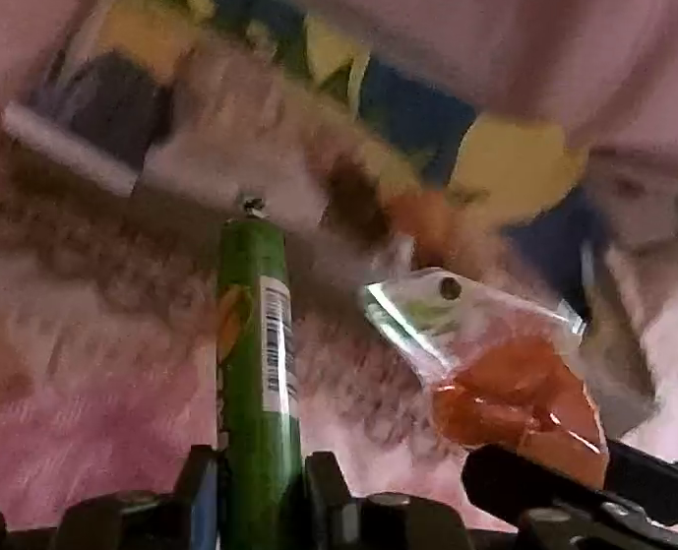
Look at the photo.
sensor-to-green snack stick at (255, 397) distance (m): 0.15
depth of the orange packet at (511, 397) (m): 0.21
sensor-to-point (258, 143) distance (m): 0.24
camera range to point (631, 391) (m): 0.37
